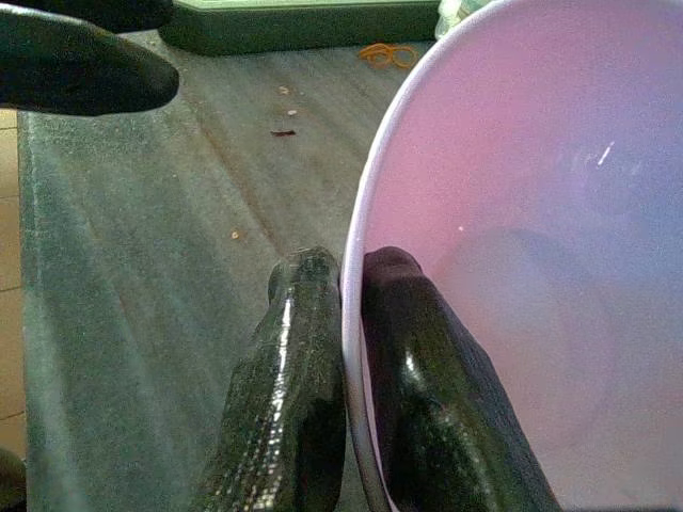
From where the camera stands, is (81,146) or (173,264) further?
(81,146)

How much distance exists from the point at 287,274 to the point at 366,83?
188 mm

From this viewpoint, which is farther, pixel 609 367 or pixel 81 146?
pixel 81 146

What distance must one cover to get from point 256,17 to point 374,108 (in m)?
0.080

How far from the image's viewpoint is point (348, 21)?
0.248 meters

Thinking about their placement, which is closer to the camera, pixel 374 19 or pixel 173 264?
pixel 173 264

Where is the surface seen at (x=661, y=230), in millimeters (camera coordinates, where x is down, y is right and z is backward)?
(-7, 100, -134)

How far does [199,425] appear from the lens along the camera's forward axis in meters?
0.122

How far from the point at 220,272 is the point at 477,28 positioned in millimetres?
111

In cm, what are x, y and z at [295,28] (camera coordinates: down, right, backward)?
(-12.5, -2.5, -24.0)

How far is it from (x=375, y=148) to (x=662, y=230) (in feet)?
0.352

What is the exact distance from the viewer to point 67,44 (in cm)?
11.4

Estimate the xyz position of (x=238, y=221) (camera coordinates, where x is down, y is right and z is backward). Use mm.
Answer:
(-12, -40, -169)

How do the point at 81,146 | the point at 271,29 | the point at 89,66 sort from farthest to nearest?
the point at 271,29 > the point at 81,146 > the point at 89,66

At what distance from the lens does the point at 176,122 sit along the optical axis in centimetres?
20.1

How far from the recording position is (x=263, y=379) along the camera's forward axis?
6.1 centimetres

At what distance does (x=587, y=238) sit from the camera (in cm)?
13.7

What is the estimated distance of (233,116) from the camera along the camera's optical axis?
0.208 meters

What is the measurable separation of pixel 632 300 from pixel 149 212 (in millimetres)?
171

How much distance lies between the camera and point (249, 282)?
15.2 centimetres

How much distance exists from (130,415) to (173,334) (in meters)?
0.026

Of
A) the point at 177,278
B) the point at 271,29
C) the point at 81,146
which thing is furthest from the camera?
the point at 271,29

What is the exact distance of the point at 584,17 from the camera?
3.92 inches
